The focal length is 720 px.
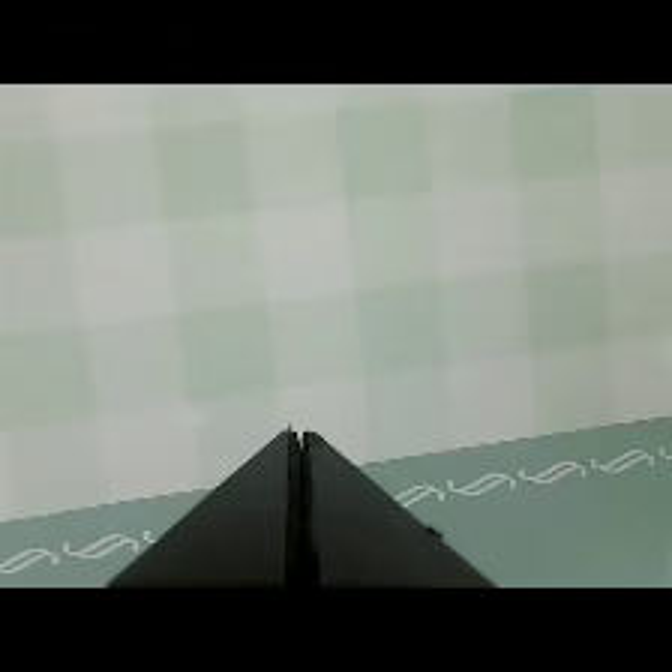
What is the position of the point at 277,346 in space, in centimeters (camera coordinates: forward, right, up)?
(31.5, -1.6, 0.0)

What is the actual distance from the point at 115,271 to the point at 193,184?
4.9cm

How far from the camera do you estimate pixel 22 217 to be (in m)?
0.298

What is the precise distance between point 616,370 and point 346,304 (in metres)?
0.131

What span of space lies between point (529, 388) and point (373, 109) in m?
0.143

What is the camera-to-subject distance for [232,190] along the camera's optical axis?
30.7cm

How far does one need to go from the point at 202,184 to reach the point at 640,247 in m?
0.199

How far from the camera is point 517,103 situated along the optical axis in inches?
12.46

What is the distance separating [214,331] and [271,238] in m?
0.047

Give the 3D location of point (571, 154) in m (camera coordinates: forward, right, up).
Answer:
(0.322, 0.115, 0.086)

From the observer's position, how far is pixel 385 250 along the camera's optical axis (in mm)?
316

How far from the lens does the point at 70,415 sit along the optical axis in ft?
1.012

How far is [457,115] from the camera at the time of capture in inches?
12.36

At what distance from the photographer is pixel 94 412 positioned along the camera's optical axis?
1.015 feet

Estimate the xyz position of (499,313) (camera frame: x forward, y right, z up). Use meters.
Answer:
(0.325, 0.084, 0.015)

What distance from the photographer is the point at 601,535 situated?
341 mm

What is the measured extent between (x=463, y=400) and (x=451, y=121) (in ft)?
0.406

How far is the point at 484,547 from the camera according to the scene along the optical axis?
33.5cm
